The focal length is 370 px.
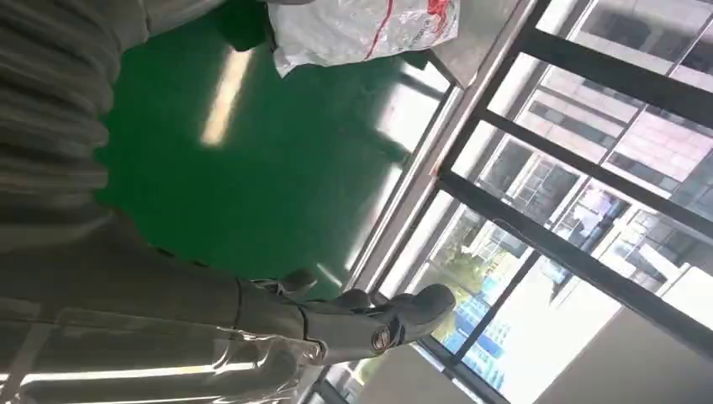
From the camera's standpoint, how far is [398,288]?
3589 mm

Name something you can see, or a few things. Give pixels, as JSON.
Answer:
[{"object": "bag", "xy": [361, 29]}]
